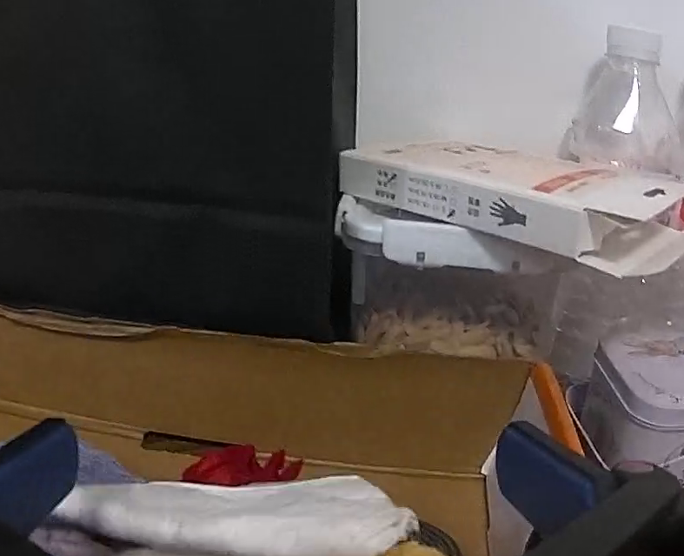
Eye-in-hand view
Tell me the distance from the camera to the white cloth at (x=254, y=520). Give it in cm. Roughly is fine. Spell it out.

Sixteen centimetres

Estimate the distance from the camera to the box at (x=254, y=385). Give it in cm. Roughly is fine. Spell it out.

Thirty centimetres

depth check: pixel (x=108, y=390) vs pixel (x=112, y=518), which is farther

Pixel (x=108, y=390)

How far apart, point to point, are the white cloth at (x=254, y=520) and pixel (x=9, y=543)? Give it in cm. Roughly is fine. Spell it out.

Ten centimetres

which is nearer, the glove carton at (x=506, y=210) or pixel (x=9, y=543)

Pixel (x=9, y=543)

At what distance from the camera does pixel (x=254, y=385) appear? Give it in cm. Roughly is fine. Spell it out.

Thirty centimetres

